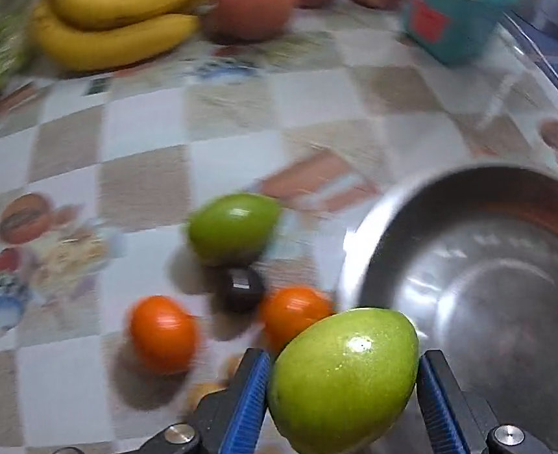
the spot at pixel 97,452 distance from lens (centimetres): 18
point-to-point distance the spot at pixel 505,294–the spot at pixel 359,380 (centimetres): 18
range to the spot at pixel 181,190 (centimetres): 26
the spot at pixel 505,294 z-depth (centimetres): 22
